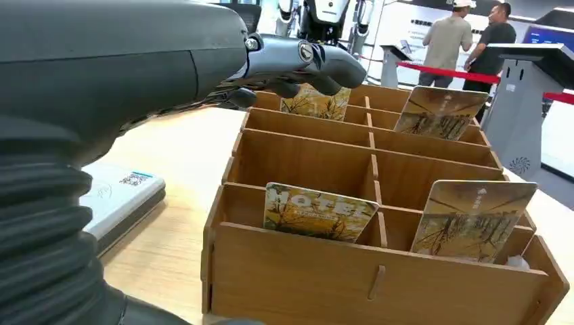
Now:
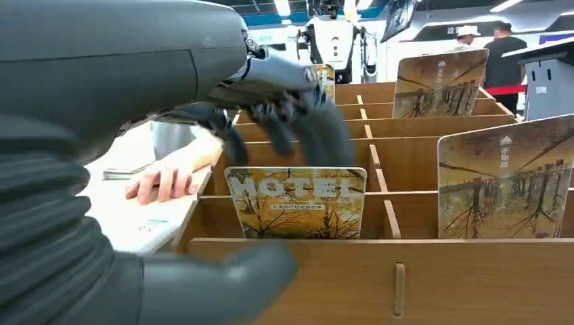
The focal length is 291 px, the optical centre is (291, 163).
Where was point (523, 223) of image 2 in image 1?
[475, 245]
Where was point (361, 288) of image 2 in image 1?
[349, 277]
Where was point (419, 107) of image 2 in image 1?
[418, 126]
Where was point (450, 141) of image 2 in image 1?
[442, 184]
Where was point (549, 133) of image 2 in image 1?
[514, 192]
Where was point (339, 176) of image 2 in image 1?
[357, 204]
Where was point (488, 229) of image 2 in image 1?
[449, 246]
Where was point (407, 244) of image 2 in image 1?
[390, 253]
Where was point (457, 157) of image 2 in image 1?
[444, 196]
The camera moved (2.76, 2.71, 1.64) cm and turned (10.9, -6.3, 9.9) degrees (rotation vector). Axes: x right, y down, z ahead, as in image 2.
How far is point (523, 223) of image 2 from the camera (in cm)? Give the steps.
Match in image 1: (475, 245)
Lens distortion: small
With the camera's turn undone = (475, 245) rotated by (-10.9, 6.3, -9.9) degrees = (557, 277)
Parallax in y = 277 - 223 = 54 px
Pixels from centre = 277 - 163 = 114 px
Depth = (focal length · move down - pixels from centre · move ahead) / parallax = (291 · 2.71 - 114 · 1.64) / 54 = (788.61 - 186.96) / 54 = 601.65 / 54 = 11.1 cm
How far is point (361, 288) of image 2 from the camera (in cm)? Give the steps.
Match in image 1: (349, 277)
Lens distortion: small
With the camera's turn undone = (349, 277) rotated by (-10.9, 6.3, -9.9) degrees = (418, 335)
Parallax in x = 418 - 361 = 57 px
Pixels from centre = 418 - 291 = 127 px
Depth = (focal length · move right - pixels from centre · move ahead) / parallax = (291 · 2.76 - 127 · 1.64) / 57 = (803.16 - 208.28) / 57 = 594.88 / 57 = 10.4 cm
